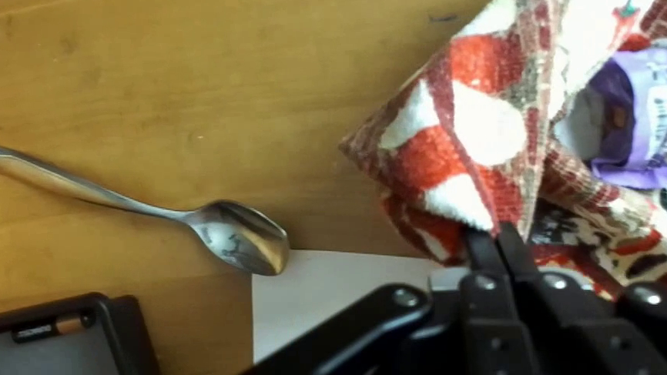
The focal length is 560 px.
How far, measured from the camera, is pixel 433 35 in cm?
29.4

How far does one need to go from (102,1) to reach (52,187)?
0.118m

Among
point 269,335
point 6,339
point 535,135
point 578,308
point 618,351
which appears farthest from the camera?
point 6,339

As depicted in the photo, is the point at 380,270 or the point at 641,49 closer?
the point at 641,49

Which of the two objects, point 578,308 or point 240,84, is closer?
point 578,308

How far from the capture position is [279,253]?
32.0 centimetres

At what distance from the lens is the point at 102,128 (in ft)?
1.156

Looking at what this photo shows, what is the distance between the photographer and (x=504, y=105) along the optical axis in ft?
0.544

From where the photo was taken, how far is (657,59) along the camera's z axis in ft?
0.814

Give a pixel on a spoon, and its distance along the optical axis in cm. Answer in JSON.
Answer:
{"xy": [243, 234], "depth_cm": 32.7}

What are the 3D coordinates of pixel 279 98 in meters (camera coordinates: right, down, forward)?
(-0.029, -0.050, 0.322)

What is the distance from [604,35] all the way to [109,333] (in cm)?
29.1

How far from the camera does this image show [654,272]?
23.5cm

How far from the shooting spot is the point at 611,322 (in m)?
0.100

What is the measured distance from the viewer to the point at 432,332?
0.119 metres

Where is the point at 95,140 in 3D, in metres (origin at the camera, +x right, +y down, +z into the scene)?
(-0.141, -0.028, 0.355)

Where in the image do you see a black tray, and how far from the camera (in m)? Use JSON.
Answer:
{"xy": [132, 362], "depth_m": 0.333}

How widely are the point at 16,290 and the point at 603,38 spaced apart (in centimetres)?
38.6

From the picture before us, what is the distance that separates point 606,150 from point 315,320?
197mm
